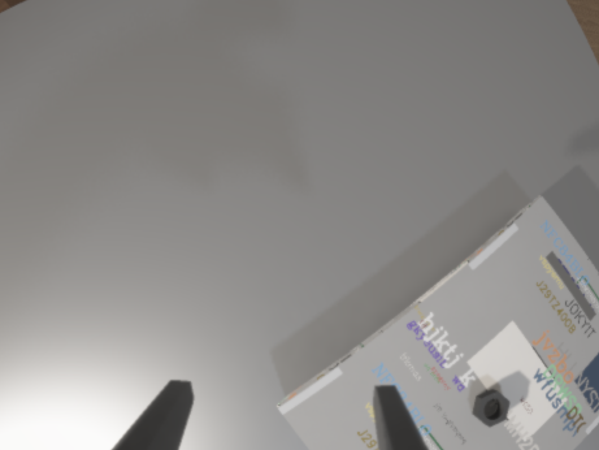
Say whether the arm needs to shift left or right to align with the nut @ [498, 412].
Right
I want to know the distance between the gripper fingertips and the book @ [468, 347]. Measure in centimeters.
11.5 cm
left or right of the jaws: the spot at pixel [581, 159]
Right
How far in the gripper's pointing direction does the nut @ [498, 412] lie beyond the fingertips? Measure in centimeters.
4.8 cm
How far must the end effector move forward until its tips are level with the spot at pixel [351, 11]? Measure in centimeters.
22.7 cm
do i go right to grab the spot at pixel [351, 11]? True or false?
True
